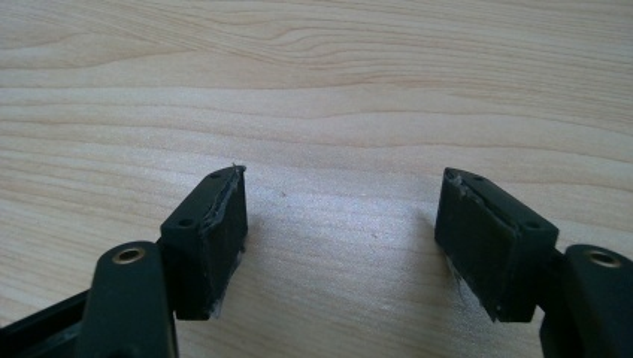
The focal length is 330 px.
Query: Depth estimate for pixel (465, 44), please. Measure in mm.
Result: Close to 148 millimeters.
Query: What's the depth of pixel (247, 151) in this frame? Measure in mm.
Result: Roughly 120 millimeters from the viewpoint.
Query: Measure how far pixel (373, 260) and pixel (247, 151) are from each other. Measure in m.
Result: roughly 0.059 meters
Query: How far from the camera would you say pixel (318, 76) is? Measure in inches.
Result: The camera is 5.4 inches from pixel (318, 76).
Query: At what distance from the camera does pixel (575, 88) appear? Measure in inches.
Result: 5.3 inches or so.
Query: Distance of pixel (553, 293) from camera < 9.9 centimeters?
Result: Yes
